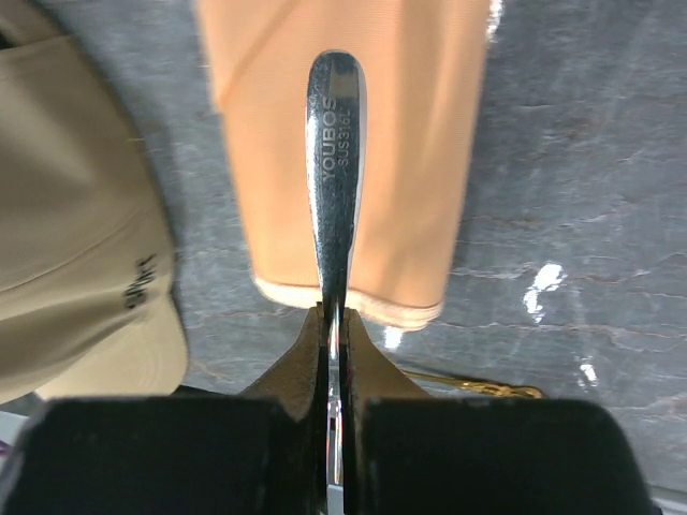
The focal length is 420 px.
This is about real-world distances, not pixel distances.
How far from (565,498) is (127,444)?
1.28 inches

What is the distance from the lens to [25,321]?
0.169m

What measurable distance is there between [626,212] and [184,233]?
198mm

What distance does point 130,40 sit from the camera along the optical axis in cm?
15.0

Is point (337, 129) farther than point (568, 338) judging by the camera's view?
No

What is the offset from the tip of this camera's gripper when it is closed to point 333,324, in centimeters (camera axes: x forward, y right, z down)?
(-2.3, -0.1, -0.1)

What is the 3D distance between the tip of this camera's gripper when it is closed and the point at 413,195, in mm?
51

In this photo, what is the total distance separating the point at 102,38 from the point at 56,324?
119 mm

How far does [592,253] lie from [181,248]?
0.196m

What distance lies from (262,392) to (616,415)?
0.268m

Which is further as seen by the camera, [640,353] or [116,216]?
[640,353]

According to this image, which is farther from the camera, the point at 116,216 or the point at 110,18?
the point at 116,216

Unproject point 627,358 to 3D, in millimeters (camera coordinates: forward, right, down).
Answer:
(221, 152, 53)

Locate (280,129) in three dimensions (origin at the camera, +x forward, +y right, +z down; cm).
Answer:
(14.4, -2.1, -4.5)

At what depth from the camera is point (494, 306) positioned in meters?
0.211

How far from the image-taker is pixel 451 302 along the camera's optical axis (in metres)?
0.214

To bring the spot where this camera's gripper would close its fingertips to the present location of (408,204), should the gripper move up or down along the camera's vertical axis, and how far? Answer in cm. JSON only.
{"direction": "up", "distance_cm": 4.0}

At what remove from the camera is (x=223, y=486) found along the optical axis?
1.18 inches

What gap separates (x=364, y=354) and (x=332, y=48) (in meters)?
0.091

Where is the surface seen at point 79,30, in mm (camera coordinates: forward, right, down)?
(150, -95, -82)

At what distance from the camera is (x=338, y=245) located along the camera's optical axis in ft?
0.376

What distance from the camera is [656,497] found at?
322 millimetres

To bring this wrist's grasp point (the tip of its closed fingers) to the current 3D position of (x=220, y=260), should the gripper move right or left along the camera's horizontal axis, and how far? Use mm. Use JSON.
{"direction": "left", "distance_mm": 62}

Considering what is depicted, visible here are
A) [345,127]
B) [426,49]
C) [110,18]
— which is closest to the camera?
[345,127]

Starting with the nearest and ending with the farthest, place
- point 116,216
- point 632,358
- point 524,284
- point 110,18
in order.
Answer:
point 110,18
point 116,216
point 524,284
point 632,358

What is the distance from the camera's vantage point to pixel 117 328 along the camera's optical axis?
0.708ft

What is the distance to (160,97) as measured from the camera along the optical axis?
16.3 cm
